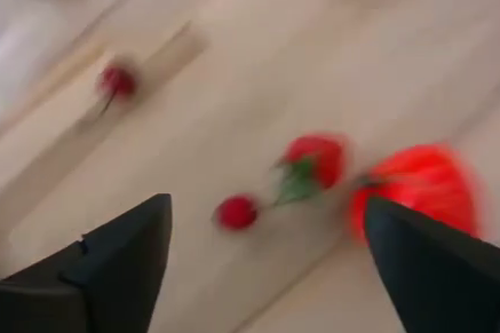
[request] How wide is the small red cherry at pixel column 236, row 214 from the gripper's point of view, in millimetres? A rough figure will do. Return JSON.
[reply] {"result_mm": 24}
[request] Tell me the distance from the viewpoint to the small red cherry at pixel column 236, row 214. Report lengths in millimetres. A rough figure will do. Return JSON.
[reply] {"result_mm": 212}
